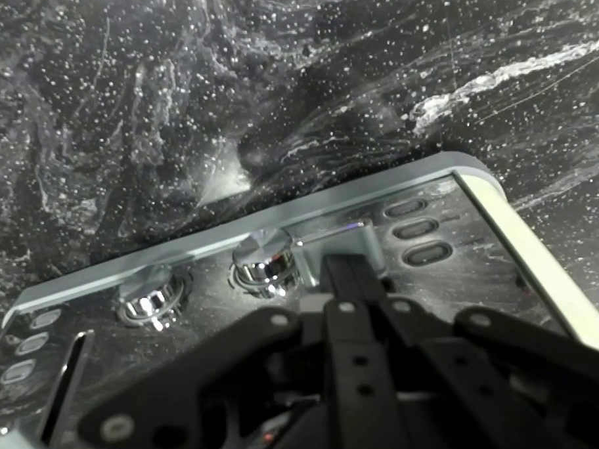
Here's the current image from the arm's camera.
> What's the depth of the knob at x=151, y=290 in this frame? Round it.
Depth: 20 cm.
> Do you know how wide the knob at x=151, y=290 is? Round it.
Around 3 cm, I'd say.
